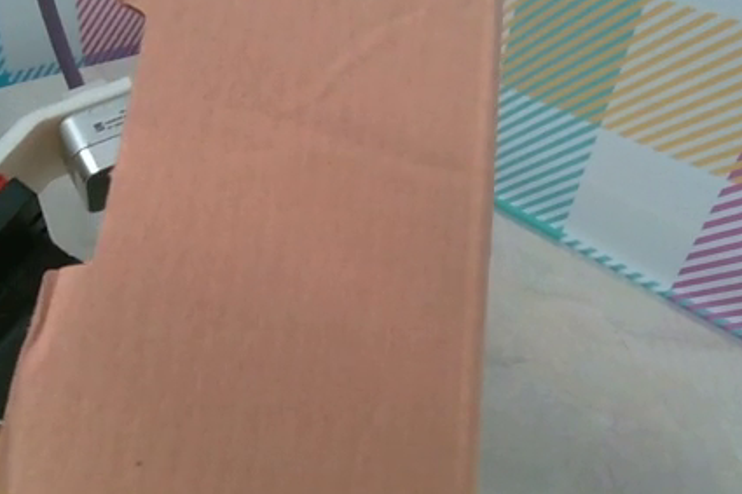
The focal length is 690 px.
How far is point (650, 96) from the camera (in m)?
0.437
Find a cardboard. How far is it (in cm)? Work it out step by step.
Pixel: (238, 447)
Edge pixels: (50, 280), (484, 303)
Size in the image = sqrt((484 - 50)^2 + (303 - 280)^2) = 435 px
Real size: about 3.9 cm
Depth = focal length * real size / size in the image = 690 * 3.9 / 435 = 6.2 cm
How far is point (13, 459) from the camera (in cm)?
5.3
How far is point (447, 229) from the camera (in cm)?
6.4
